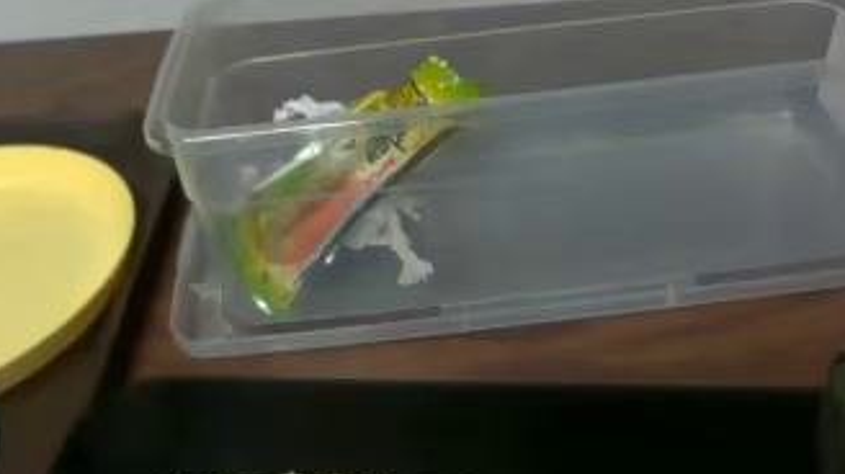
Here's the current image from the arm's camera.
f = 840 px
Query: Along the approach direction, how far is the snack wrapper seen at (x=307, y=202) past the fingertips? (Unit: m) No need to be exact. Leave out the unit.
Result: 0.22
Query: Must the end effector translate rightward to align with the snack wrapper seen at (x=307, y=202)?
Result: No
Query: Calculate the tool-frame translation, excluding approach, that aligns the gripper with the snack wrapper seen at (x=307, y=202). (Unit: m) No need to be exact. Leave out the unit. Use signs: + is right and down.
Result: (-0.03, 0.10)
